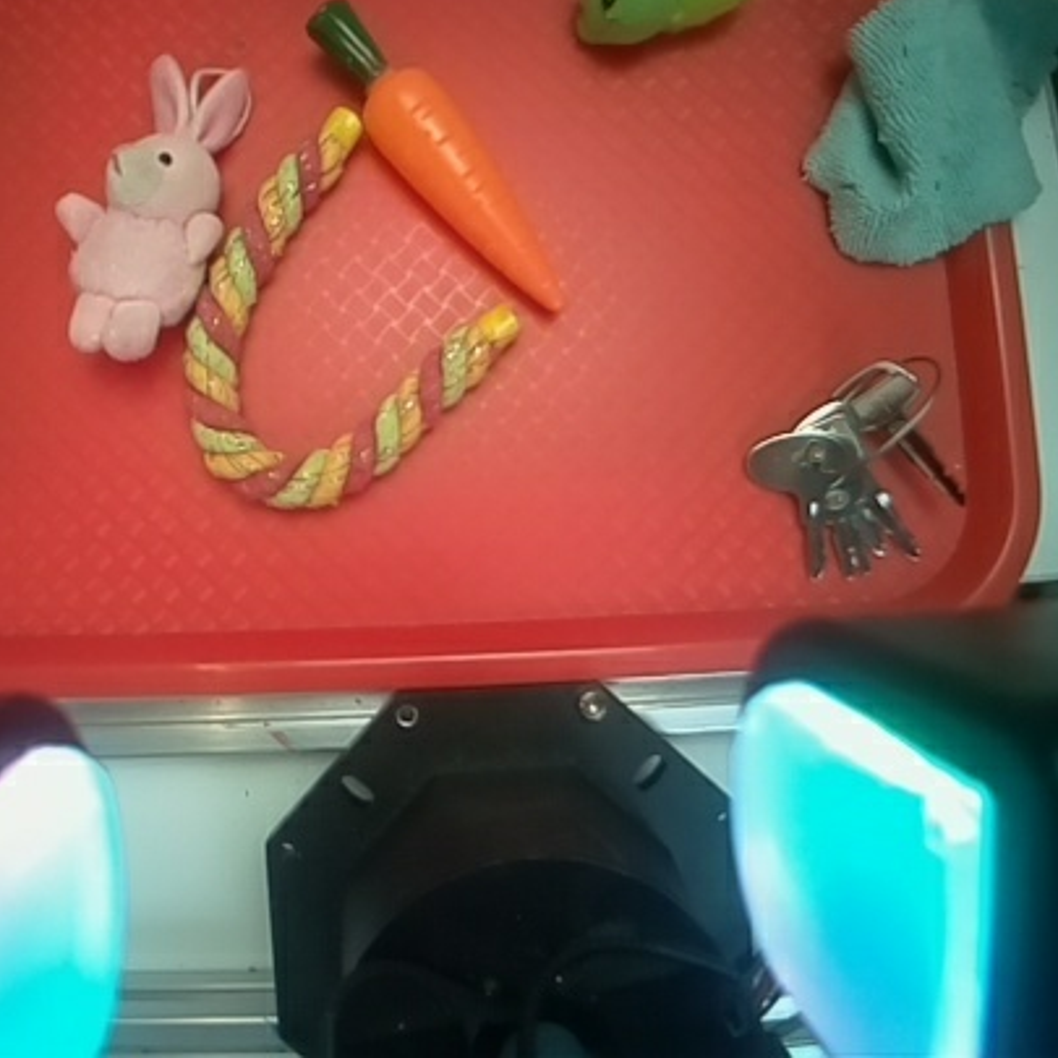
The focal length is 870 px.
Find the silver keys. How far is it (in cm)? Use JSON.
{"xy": [847, 471], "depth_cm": 28.7}
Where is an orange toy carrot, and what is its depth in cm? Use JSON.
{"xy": [455, 178], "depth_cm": 28.4}
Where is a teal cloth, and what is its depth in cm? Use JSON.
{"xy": [933, 103], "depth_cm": 27.8}
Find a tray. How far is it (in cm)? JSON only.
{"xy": [35, 562], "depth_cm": 29.1}
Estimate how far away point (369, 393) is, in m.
0.30
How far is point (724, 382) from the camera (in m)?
0.29
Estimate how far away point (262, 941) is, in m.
0.28
